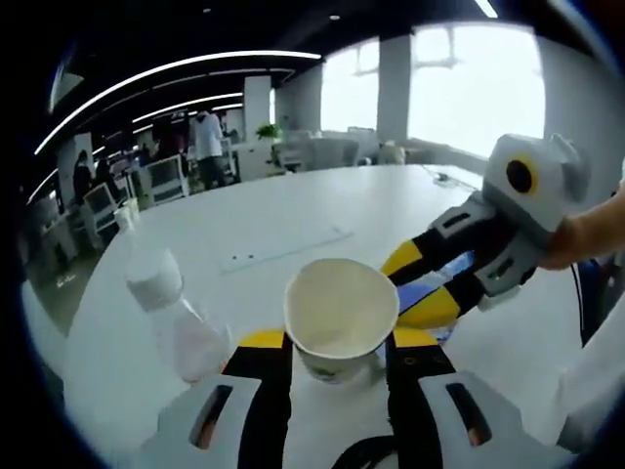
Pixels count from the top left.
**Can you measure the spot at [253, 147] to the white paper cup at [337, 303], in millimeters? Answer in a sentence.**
The distance separating the spot at [253, 147] and the white paper cup at [337, 303] is roughly 3029 mm.

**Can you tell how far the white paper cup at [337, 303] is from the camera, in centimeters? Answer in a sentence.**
The white paper cup at [337, 303] sits 13.5 cm from the camera.

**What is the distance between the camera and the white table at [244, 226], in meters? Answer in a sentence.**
The white table at [244, 226] is at a depth of 0.482 m.

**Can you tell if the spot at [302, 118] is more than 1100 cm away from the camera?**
no

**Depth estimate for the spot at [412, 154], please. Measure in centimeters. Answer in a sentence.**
Measured from the camera, the spot at [412, 154] is 201.8 cm away.

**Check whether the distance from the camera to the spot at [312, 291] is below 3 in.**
no

